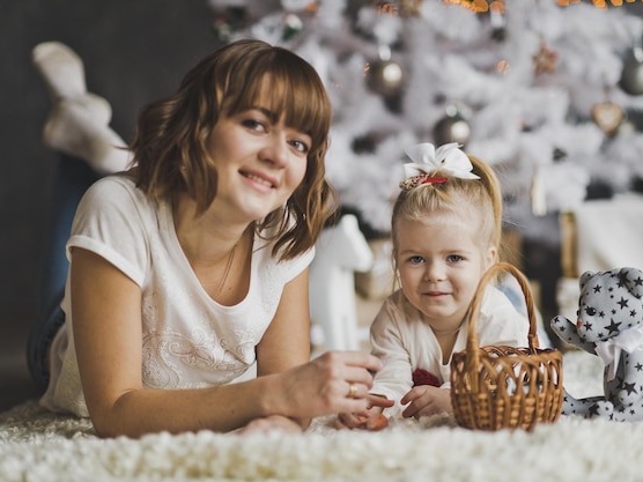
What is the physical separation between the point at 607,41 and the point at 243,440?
225 centimetres

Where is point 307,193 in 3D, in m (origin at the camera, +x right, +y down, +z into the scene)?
(-0.02, -0.07, 1.32)

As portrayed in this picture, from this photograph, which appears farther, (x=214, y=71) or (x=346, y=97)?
(x=346, y=97)

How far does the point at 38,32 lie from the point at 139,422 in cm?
287

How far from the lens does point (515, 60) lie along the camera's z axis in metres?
2.69

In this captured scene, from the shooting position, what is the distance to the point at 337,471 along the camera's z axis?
897 millimetres

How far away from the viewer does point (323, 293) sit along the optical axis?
2285mm

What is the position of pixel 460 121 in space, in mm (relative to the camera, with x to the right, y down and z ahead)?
(430, -367, 2577)

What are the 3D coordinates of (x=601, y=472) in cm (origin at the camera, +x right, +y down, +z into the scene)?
(30, 25, 91)

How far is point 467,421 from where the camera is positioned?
1.05 meters

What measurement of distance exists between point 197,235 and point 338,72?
5.10 ft

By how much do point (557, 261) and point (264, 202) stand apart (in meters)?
2.31

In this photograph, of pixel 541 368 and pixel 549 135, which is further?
pixel 549 135

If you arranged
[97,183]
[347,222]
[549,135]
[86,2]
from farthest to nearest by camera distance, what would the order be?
[86,2], [549,135], [347,222], [97,183]

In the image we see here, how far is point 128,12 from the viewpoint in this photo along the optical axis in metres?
3.56

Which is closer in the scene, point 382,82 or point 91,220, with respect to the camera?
point 91,220

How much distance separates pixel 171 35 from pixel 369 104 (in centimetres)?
124

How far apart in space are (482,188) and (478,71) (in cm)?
154

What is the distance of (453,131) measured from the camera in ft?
8.42

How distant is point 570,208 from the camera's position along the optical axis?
2.65 meters

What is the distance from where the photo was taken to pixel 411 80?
8.97ft

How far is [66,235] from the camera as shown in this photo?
1.96 meters

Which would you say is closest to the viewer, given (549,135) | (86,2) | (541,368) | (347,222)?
(541,368)
